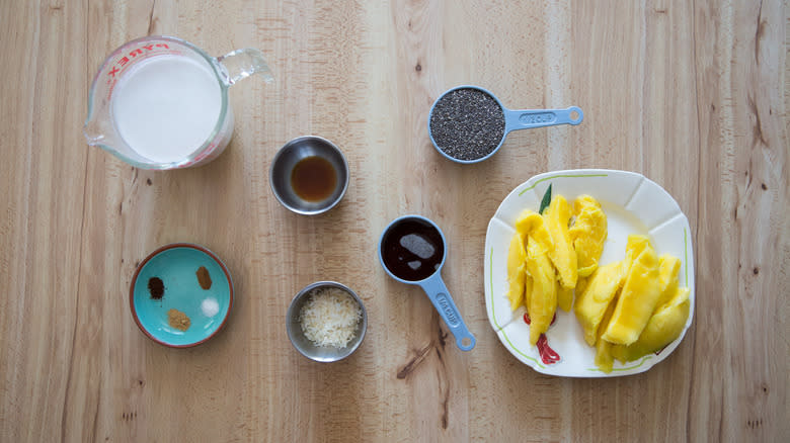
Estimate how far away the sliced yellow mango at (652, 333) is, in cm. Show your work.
Edges: (614, 358), (689, 290)
Real span: about 9.3 cm
Span in the image = sqrt((689 - 614)^2 + (358 - 290)^2) = 101 px
Focal length: about 850 px
Distance from the camera = focal length * real span / span in the image = 850 * 9.3 / 101 = 78.3 cm
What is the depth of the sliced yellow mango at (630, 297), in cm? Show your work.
Edges: (653, 250), (615, 345)
Real span: about 9.4 cm
Span in the image = sqrt((653 - 615)^2 + (345 - 250)^2) = 102 px
Distance from the camera = focal length * real span / span in the image = 850 * 9.4 / 102 = 78.3 cm
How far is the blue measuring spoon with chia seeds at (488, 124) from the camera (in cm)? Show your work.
Edges: (439, 95), (581, 123)
Real span: about 13.5 cm
Span in the image = sqrt((581 - 439)^2 + (123 - 95)^2) = 145 px
Distance from the camera = focal length * real span / span in the image = 850 * 13.5 / 145 = 79.1 cm
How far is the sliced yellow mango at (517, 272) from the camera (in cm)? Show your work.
Edges: (517, 232), (515, 310)
Real span: about 7.3 cm
Span in the image = sqrt((517 - 515)^2 + (310 - 232)^2) = 78 px
Distance from the camera = focal length * real span / span in the image = 850 * 7.3 / 78 = 79.6 cm
